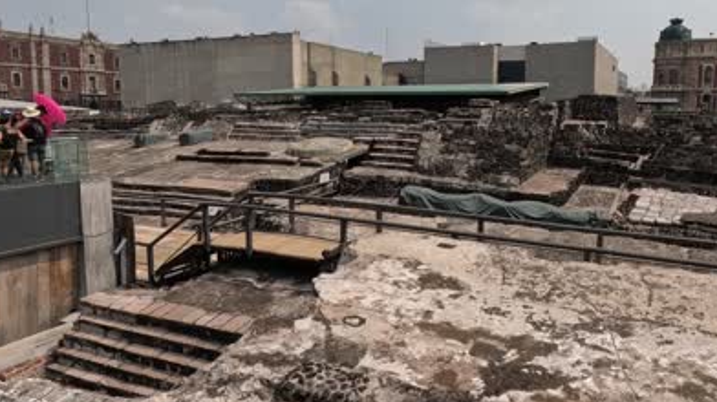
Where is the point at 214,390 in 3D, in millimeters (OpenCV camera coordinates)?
(-910, 1220, 3664)

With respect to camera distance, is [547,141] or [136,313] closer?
[136,313]

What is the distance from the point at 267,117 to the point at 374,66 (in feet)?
118

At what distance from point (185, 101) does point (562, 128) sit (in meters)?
37.6

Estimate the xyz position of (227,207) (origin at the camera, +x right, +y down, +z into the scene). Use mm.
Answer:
(-1813, 78, 7885)

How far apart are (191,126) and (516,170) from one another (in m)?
15.9

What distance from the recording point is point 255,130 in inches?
806

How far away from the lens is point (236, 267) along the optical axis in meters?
7.88

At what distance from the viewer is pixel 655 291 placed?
189 inches

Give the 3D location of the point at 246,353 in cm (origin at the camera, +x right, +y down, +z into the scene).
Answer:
(-79, 109, 404)

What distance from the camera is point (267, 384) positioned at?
3.64 metres

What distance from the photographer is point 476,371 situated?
3610mm

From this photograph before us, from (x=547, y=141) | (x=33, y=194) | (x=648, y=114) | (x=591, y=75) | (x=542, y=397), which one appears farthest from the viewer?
(x=591, y=75)

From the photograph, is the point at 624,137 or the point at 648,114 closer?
the point at 624,137

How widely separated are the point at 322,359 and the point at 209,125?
2100 cm

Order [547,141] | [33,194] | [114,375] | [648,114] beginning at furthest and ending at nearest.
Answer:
[648,114]
[547,141]
[33,194]
[114,375]

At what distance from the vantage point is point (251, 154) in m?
16.2

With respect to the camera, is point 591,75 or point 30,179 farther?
point 591,75

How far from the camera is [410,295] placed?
193 inches

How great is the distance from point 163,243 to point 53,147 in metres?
2.31

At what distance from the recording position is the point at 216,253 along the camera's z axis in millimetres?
8382

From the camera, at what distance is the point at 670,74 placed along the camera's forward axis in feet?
239

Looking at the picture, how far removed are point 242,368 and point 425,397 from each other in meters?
1.32
